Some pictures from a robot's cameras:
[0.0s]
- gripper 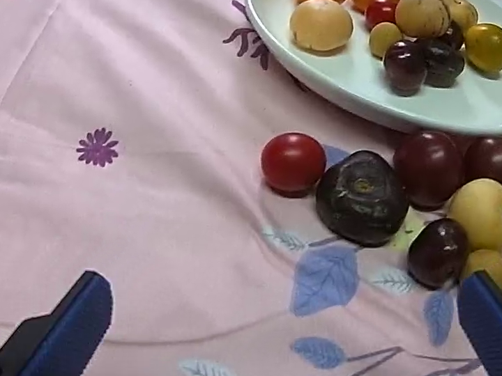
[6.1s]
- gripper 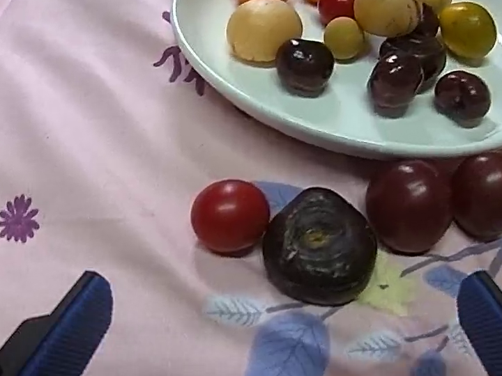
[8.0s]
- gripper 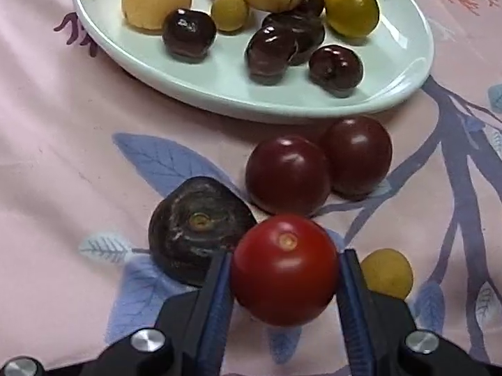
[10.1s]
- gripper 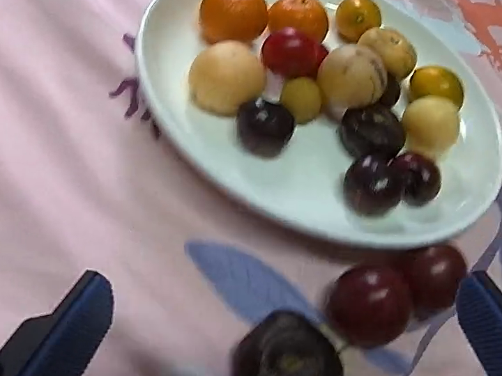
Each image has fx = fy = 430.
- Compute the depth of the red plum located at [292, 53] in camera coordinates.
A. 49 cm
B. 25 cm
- B
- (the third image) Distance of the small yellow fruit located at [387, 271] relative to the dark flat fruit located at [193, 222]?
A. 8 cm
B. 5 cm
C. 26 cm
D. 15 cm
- A
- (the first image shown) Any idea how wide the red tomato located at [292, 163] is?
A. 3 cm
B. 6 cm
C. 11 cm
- A
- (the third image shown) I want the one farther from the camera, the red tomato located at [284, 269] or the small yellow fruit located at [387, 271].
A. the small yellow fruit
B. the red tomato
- A
